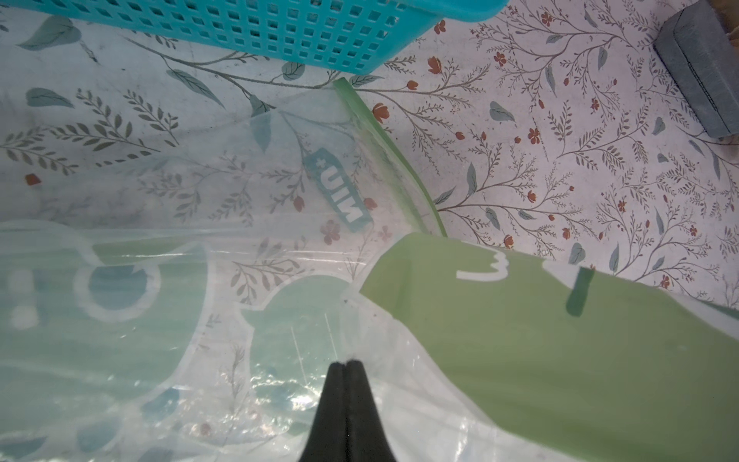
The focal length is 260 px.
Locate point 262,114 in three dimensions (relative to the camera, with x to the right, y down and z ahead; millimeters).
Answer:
(-65, -78, 187)

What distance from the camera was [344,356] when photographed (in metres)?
0.189

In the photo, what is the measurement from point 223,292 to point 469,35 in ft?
0.974

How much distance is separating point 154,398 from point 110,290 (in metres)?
0.067

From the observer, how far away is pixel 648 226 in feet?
0.947

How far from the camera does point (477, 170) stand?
0.235 meters

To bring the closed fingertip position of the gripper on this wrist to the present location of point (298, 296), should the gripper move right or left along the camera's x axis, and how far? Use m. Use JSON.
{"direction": "left", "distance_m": 0.038}

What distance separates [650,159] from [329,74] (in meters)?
0.375

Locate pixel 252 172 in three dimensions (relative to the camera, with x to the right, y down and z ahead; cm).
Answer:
(-7.0, -3.7, 18.3)

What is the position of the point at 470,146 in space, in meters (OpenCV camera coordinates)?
(0.108, -0.071, 0.234)

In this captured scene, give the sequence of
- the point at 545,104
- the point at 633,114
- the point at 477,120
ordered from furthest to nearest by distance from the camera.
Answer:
the point at 633,114
the point at 545,104
the point at 477,120

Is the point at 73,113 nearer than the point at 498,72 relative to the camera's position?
Yes

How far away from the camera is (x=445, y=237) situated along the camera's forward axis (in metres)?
0.221

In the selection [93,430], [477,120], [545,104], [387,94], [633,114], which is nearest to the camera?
[93,430]

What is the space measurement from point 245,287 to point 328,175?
95 millimetres

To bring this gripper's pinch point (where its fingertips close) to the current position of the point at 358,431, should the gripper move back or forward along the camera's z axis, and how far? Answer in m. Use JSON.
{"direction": "back", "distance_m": 0.030}

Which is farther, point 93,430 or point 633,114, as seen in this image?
point 633,114

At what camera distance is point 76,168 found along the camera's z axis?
0.157 m

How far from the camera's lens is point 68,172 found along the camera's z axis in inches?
6.14

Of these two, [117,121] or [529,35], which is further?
[529,35]

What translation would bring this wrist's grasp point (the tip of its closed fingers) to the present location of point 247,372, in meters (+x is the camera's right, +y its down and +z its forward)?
(-0.069, 0.039, 0.077)

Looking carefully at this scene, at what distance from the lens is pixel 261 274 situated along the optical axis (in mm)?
179

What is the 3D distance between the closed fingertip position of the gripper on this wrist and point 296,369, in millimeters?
102

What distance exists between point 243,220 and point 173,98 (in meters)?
0.089

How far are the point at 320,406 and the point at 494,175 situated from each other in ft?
0.778

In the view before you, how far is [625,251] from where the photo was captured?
10.91 inches

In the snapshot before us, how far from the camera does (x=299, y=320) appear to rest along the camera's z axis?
18.3 centimetres
